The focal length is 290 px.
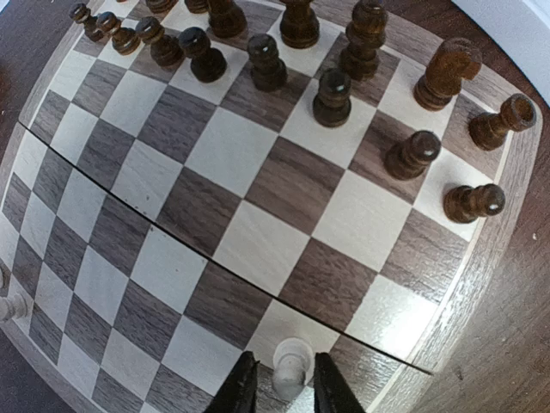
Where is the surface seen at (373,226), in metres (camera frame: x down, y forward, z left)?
(0.005, 0.109, -0.035)

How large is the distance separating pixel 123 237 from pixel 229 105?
77mm

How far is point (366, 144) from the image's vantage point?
0.364 ft

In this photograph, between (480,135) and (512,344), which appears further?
(512,344)

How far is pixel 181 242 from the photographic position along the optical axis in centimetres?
11.7

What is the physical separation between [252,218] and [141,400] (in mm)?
113

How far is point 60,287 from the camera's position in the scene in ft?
0.41

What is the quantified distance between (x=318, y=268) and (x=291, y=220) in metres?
0.02

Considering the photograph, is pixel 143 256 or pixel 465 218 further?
pixel 143 256

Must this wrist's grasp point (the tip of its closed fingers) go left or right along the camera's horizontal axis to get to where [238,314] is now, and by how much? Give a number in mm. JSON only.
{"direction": "left", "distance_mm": 19}

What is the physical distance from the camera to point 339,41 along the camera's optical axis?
0.376 ft

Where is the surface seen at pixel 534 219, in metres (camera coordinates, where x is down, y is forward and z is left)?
(0.003, 0.123, -0.145)

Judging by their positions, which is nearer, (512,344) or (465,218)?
(465,218)

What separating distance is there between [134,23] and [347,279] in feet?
0.58

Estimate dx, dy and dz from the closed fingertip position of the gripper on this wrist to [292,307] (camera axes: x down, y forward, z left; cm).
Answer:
(-1.6, 1.8, -0.3)

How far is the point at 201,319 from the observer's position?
11.4cm

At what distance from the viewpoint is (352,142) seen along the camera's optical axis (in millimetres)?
111

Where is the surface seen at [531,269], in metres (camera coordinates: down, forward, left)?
(0.031, 0.122, -0.143)

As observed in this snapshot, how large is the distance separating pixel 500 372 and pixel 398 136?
150mm

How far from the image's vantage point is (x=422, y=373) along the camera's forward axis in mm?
104

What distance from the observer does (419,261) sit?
0.11m

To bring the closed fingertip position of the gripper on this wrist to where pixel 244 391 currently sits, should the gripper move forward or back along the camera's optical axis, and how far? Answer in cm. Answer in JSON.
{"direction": "back", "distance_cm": 2.2}

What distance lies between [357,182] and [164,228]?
3.25 inches

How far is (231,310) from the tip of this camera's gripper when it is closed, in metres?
0.03

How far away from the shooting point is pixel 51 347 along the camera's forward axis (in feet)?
0.41
